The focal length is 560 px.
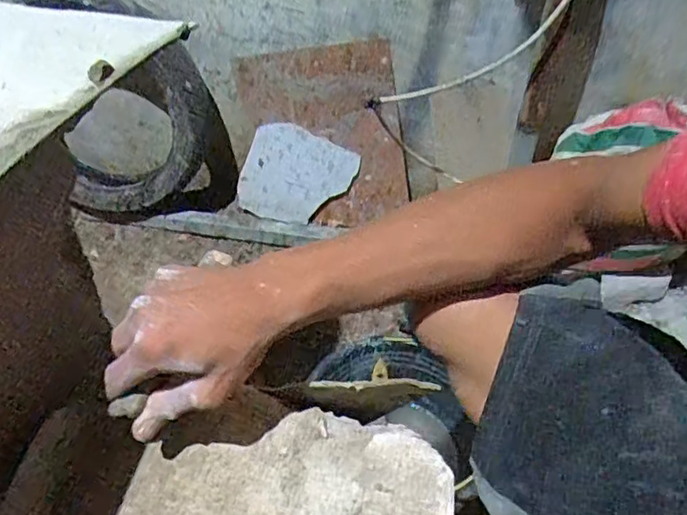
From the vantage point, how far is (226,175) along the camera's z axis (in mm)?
1441

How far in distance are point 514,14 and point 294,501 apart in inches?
36.29

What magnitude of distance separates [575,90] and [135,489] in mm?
901

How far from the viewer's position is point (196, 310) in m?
0.372

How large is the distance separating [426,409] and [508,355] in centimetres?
58.8

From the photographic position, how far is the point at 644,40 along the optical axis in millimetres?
875

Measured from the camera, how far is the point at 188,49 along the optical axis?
4.115ft

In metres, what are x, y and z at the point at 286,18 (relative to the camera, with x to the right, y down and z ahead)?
(-0.118, -0.495, 1.160)

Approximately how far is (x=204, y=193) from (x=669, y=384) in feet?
3.790

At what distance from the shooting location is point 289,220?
138.5 centimetres

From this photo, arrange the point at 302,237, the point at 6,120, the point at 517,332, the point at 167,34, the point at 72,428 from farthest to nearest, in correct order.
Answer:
the point at 302,237 > the point at 167,34 > the point at 517,332 > the point at 72,428 > the point at 6,120

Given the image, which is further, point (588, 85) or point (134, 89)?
point (134, 89)

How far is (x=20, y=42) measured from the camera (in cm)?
43.9

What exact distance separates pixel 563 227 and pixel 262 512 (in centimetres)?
29.5

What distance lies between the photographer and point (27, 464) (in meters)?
0.356

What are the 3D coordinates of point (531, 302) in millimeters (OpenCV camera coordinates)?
(141, 34, 420)

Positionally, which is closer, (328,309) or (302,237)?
(328,309)

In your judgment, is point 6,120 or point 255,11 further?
point 255,11

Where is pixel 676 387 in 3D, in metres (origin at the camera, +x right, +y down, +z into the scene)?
(0.251, 0.098, 0.422)

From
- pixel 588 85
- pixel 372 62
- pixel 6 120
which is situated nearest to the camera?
pixel 6 120

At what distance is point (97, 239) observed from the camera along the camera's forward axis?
130.8cm

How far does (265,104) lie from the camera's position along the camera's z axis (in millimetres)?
1294

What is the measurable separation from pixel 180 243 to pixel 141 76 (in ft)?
1.249
